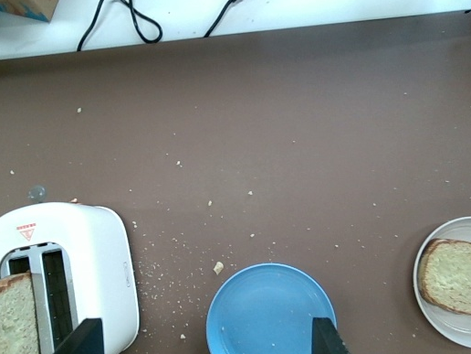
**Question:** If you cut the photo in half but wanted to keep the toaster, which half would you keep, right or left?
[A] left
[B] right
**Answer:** A

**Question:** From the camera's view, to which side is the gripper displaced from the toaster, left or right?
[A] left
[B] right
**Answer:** B

